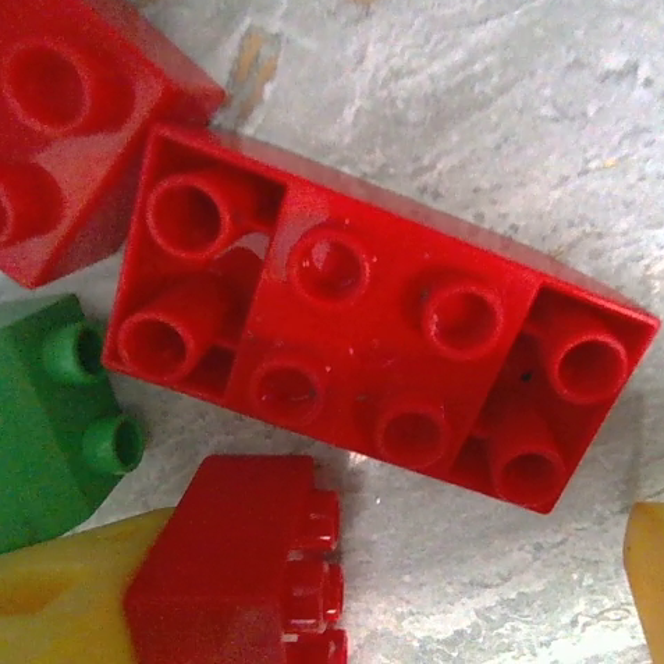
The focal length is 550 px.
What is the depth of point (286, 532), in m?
0.076
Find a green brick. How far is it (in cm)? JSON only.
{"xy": [29, 429], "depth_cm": 7.5}
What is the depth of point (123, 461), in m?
0.088
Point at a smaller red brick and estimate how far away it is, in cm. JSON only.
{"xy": [240, 560], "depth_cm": 7.0}
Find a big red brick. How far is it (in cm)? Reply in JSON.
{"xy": [370, 337], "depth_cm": 6.6}
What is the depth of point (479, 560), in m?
0.103
